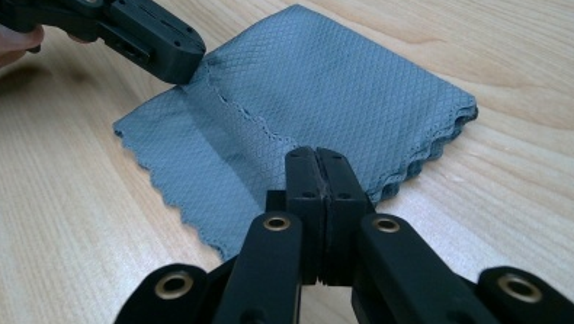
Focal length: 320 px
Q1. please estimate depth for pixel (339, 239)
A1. 76 mm or so.

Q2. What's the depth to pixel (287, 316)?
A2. That's 47 mm.

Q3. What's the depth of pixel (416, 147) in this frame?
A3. I'd estimate 110 mm.

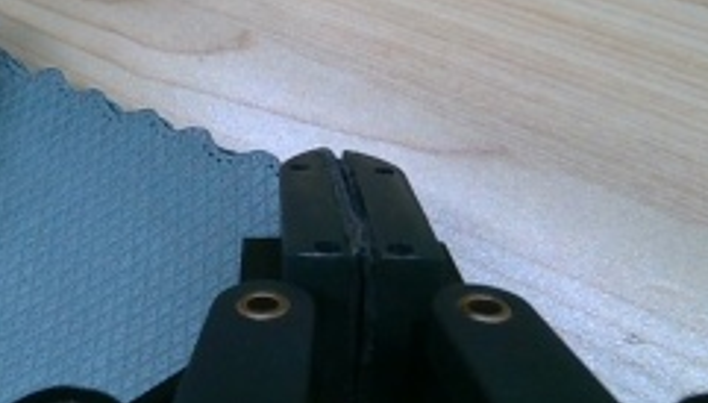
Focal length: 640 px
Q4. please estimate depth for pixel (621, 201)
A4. 133 mm or so.

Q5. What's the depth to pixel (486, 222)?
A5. That's 132 mm.

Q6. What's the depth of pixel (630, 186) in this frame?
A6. I'd estimate 135 mm.

